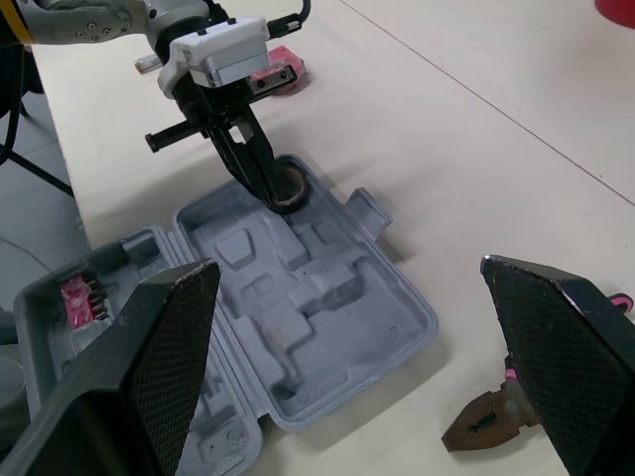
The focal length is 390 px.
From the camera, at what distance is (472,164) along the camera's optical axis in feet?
1.108

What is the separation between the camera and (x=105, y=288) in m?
0.309

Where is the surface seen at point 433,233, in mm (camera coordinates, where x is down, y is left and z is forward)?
(-3, -89, 300)

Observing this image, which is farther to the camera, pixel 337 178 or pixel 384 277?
pixel 337 178

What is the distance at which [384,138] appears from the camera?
368mm

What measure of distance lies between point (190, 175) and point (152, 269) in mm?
105

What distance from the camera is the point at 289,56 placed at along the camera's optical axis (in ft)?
1.417

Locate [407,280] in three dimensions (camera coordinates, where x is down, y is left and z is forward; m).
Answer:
(0.030, -0.060, 0.265)

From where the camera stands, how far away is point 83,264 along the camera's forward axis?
0.304m

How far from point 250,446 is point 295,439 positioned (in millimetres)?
30

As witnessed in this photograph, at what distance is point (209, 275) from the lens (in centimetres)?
9.7

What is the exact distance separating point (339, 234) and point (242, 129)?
0.109 meters

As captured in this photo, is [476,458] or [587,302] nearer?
[587,302]

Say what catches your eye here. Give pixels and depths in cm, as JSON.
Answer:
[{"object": "pink tape measure", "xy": [286, 58], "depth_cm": 43.1}]

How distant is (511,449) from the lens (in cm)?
21.6

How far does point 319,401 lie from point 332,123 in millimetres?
264

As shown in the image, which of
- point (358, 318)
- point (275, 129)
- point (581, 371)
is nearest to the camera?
point (581, 371)

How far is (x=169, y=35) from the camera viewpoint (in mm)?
267
